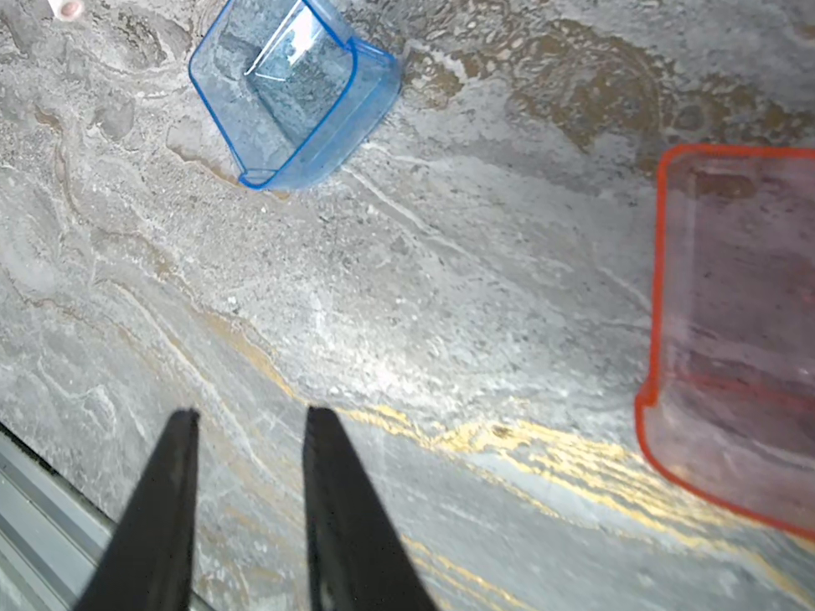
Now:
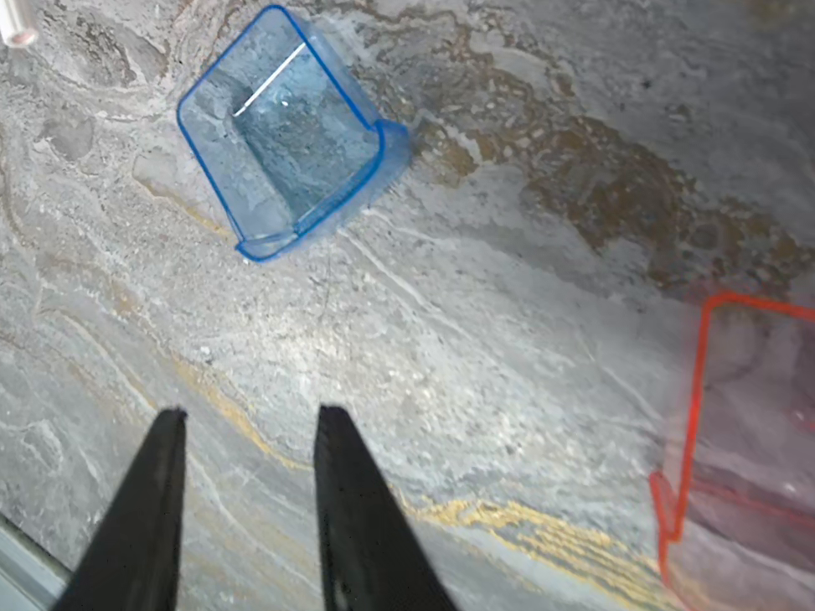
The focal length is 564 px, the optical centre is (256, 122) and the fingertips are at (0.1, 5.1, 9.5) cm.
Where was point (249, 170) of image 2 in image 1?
[262, 124]
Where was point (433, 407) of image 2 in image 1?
[439, 330]
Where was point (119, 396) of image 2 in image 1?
[160, 354]
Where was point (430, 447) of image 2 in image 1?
[439, 371]
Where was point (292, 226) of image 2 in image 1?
[292, 158]
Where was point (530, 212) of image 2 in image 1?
[516, 121]
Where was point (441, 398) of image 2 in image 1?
[446, 320]
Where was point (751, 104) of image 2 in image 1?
out of view
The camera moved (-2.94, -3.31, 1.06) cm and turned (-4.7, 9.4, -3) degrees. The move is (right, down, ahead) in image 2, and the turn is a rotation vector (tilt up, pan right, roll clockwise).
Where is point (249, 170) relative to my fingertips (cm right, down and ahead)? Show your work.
Match in image 1: (262, 124)
Lens distortion: small
Without the rotation = (262, 124) rotated by (4.7, -9.4, 3) degrees = (170, 75)
Parallax in y = 75 - 170 = -95 px
Pixels from centre = 75 - 122 = -47 px
Depth = (focal length * move down - pixels from centre * move ahead) / parallax = (564 * (-3.31) - (-47) * 1.06) / (-95) = (-1866.84 - (-49.82)) / (-95) = -1817.02 / (-95) = 19.1 cm
Right of the camera = (x - centre x) * depth / focal length = (249 - 256) * 19.1 / 564 = -0.2 cm
Down from the camera = (y - centre y) * depth / focal length = (170 - 122) * 19.1 / 564 = 1.6 cm
Offset = (right, down, depth) - fingertips = (-0.2, 1.6, 19.1) - (0.1, 5.1, 9.5) = (-0.3, -3.5, 9.6) cm
Between the fingers? no
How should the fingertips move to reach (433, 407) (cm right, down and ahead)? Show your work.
Match in image 1: (439, 330)
Lens distortion: small
Without the rotation = (439, 330) rotated by (4.7, -9.4, 3) degrees = (329, 279)
Parallax in y = 279 - 407 = -128 px
Pixels from centre = 279 - 122 = 157 px
Depth = (focal length * move down - pixels from centre * move ahead) / parallax = (564 * (-3.31) - 157 * 1.06) / (-128) = (-1866.84 - 166.42) / (-128) = -2033.26 / (-128) = 15.9 cm
Right of the camera ≈ 5.0 cm
Down from the camera ≈ 7.5 cm
Offset = (right, down, depth) - fingertips = (5.0, 7.5, 15.9) - (0.1, 5.1, 9.5) = (4.9, 2.4, 6.4) cm
Between the fingers? no
